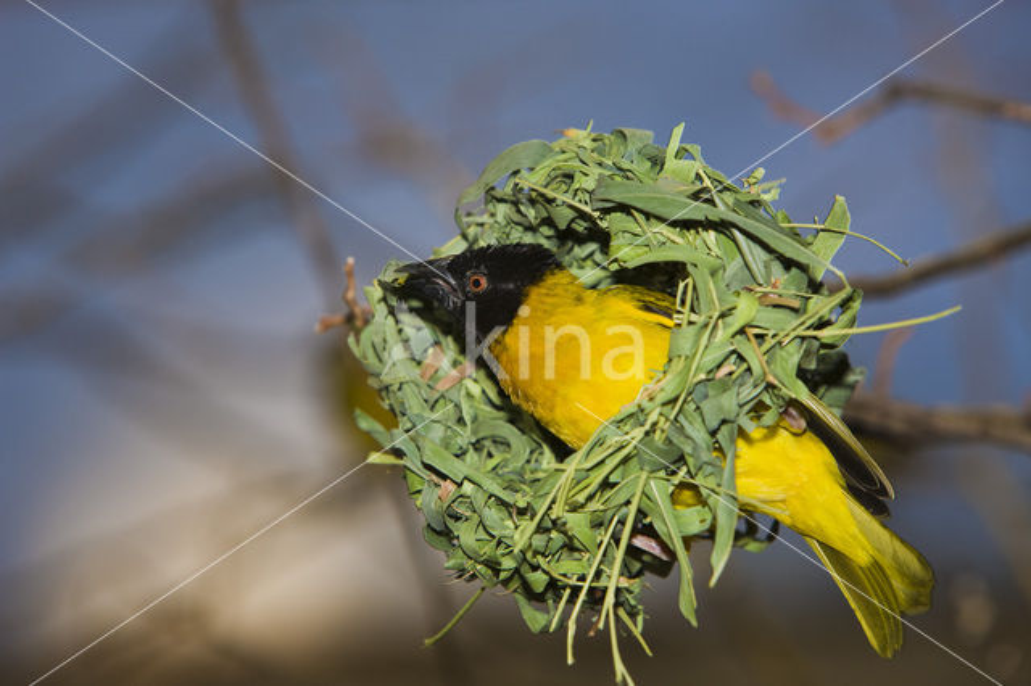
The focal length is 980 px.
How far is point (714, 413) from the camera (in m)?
0.203
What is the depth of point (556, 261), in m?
0.271
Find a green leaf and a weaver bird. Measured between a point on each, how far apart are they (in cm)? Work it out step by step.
Green leaf: pixel (674, 545), depth ~ 20.6 cm
Weaver bird: pixel (625, 356), depth ~ 23.4 cm
Offset across the image ~ 4.0 cm
Depth offset = 23.4 - 20.6 = 2.8 cm
Distance = sqrt(offset across the image**2 + depth offset**2) = sqrt(4.0**2 + 2.8**2) = 4.9 cm
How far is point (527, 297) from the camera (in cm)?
26.6
